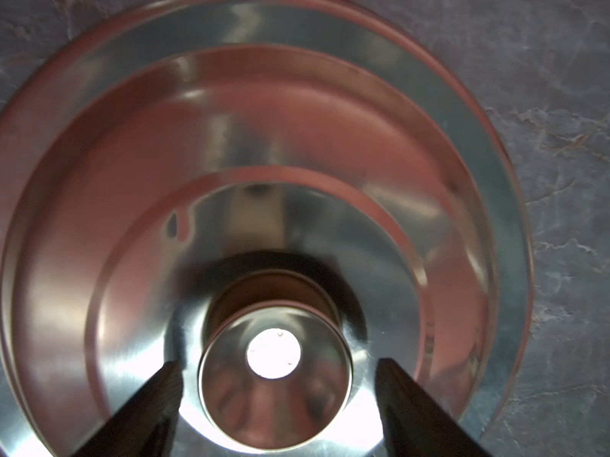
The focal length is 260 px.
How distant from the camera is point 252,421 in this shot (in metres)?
0.09

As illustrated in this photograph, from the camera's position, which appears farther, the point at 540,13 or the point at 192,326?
the point at 540,13

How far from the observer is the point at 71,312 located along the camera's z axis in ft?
0.30

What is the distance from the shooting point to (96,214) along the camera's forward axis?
0.09 m

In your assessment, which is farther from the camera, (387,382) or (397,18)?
(397,18)

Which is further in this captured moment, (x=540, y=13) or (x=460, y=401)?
(x=460, y=401)

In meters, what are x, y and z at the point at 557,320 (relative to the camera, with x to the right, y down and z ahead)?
(0.133, 0.046, 0.152)

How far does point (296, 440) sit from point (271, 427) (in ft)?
0.03

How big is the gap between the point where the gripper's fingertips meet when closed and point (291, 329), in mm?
16

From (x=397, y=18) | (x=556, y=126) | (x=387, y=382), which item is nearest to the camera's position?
(x=387, y=382)

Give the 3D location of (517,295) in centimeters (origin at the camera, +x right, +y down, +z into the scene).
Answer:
(10.8, 3.2, 14.4)

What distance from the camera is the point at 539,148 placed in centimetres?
13.2

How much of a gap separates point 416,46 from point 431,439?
0.13 meters

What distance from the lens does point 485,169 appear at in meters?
0.13

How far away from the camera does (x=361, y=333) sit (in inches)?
4.43

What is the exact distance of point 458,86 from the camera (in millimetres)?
119

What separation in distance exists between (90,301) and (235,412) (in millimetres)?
68

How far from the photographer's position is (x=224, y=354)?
0.09 m

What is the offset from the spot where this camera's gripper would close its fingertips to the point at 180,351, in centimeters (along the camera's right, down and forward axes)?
(-3.9, -0.4, 0.2)

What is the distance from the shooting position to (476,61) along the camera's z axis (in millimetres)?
120

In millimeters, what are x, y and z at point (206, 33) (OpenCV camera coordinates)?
(-38, -71, 95)

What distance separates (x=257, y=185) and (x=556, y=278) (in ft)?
0.53

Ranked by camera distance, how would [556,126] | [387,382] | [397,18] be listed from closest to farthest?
[387,382] → [397,18] → [556,126]

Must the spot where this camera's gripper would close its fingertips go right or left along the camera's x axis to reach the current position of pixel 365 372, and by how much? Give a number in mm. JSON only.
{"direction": "right", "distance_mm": 36}

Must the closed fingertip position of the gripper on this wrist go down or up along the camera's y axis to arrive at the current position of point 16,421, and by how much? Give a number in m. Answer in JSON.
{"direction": "down", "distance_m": 0.029}

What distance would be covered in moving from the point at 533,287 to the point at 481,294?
3.3 cm

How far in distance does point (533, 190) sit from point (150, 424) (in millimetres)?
181
